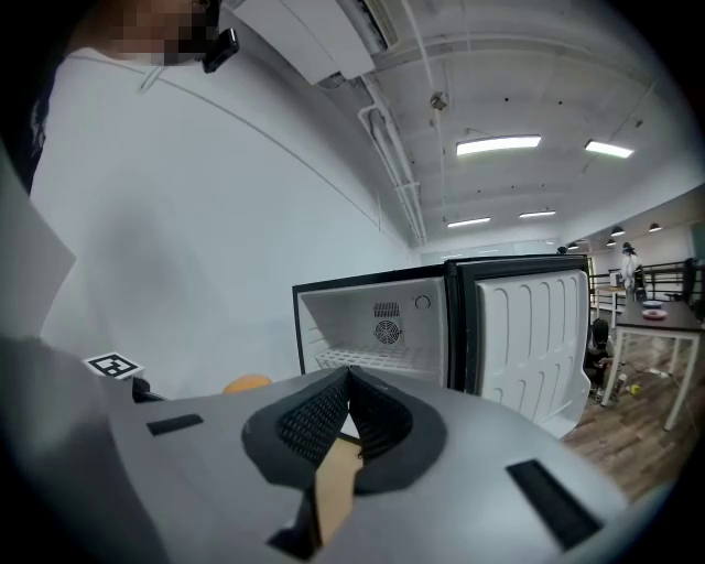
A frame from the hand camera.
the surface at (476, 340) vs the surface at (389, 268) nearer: the surface at (476, 340)
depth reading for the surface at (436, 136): 1.9 metres
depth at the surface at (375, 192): 2.2 metres
